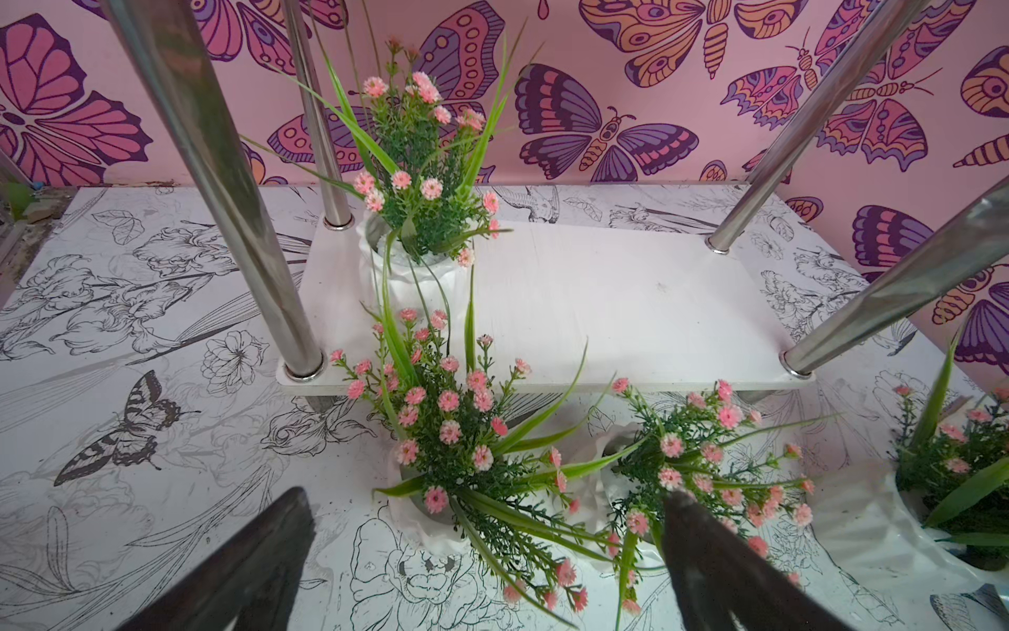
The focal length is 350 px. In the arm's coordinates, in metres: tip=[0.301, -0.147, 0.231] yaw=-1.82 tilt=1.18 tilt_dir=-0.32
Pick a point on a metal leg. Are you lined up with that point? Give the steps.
Metal leg: pixel (155, 24)
Going straight down, the gripper lands at: (438, 585)
Offset right in the picture: about -0.116 m
Offset up in the picture: about 0.116 m
Picture right, in the arm's axes = (cos(yaw), sin(yaw)) = (cos(-1.82), sin(-1.82)) = (-0.247, -0.969)
Picture up, in the arm's axes = (-sin(yaw), cos(yaw)) = (0.969, -0.247)
Move = offset right * picture right + offset up * picture up = -0.116 * (-0.247, -0.969) + 0.116 * (0.969, -0.247) = (0.141, 0.084) m
New position = tip + move = (0.301, -0.147) + (0.141, 0.084) = (0.442, -0.063) m
Length of the move = sqrt(0.141^2 + 0.084^2) = 0.164 m
Lined up (within 0.02 m)? 0.164 >= 0.02, so no
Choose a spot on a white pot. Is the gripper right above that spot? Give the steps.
White pot: pixel (867, 529)
Going straight down, the gripper lands at: (438, 585)
Offset right in the picture: about 0.358 m
Offset up in the picture: about 0.035 m
Picture right, in the arm's axes = (cos(yaw), sin(yaw)) = (cos(-1.82), sin(-1.82)) = (-0.247, -0.969)
Picture up, in the arm's axes = (-sin(yaw), cos(yaw)) = (0.969, -0.247)
Move = offset right * picture right + offset up * picture up = 0.358 * (-0.247, -0.969) + 0.035 * (0.969, -0.247) = (-0.055, -0.356) m
New position = tip + move = (0.301, -0.147) + (-0.055, -0.356) = (0.246, -0.503) m
Length of the move = sqrt((-0.055)^2 + (-0.356)^2) = 0.360 m
Lined up (within 0.02 m)? 0.360 >= 0.02, so no
